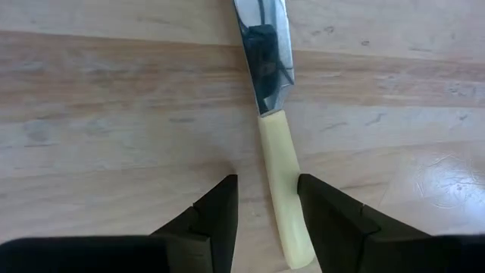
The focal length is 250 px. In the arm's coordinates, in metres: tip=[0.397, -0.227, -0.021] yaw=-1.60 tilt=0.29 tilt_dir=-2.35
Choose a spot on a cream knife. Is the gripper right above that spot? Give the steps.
Cream knife: pixel (284, 189)
Spot straight below the gripper: (267, 181)
Error right in the image ~ 0.002 m
Error up in the image ~ 0.009 m, after correcting for the viewing angle (in raw pixels, the point is below the landing spot)
Image right, in the arm's axes = (cos(yaw), sin(yaw)) = (cos(-1.60), sin(-1.60)) = (-0.029, -1.000)
Image up, in the arm's axes = (-sin(yaw), cos(yaw)) = (1.000, -0.029)
Move = error right * image right + error up * image up = 0.002 * (-0.029, -1.000) + 0.009 * (1.000, -0.029) = (0.009, -0.002) m
Goal = tip + move = (0.397, -0.227) + (0.009, -0.002) = (0.406, -0.229) m
Length of the move = sqrt(0.009**2 + (-0.002)**2) = 0.009 m
Lined up (within 0.02 m)? 0.009 < 0.02, so yes
